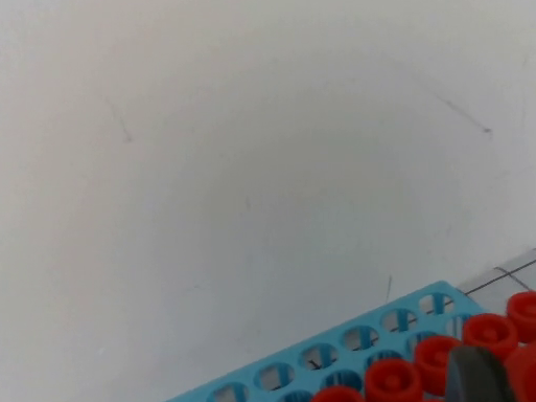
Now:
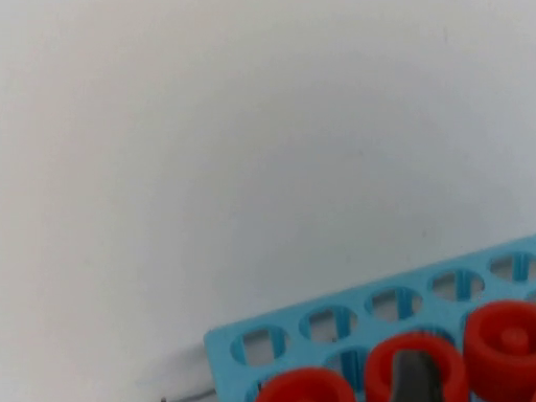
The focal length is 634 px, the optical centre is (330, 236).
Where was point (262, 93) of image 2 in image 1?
[113, 256]
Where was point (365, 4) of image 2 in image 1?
[185, 187]
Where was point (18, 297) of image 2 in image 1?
out of view
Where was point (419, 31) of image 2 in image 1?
[230, 197]
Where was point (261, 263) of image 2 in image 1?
[126, 374]
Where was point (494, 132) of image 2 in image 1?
[301, 253]
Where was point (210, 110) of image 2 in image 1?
[73, 274]
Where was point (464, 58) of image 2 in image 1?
[268, 209]
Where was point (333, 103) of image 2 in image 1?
[170, 254]
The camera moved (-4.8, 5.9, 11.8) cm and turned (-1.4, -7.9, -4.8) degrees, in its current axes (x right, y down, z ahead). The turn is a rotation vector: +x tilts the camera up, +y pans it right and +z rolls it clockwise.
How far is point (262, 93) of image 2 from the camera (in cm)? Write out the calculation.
Same point in image 1: (113, 256)
Lens distortion: small
Without the rotation = (113, 256) rotated by (1.4, 7.9, 4.8) degrees = (207, 226)
Disparity in y = 226 − 93 = 133 px
Pixels from centre = 226 − 236 = -10 px
Depth = (focal length × move down − pixels from centre × move ahead) ÷ disparity = (634 × 5.9 − (-10) × 11.8) ÷ 133 = (3740.6 − (-118)) ÷ 133 = 3858.6 ÷ 133 = 29.0 cm
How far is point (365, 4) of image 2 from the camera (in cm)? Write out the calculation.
Same point in image 1: (185, 187)
Lens distortion: small
Without the rotation = (185, 187) rotated by (1.4, 7.9, 4.8) degrees = (280, 164)
Disparity in y = 164 − 4 = 160 px
Pixels from centre = 164 − 236 = -72 px
Depth = (focal length × move down − pixels from centre × move ahead) ÷ disparity = (634 × 5.9 − (-72) × 11.8) ÷ 160 = (3740.6 − (-849.6)) ÷ 160 = 4590.2 ÷ 160 = 28.7 cm
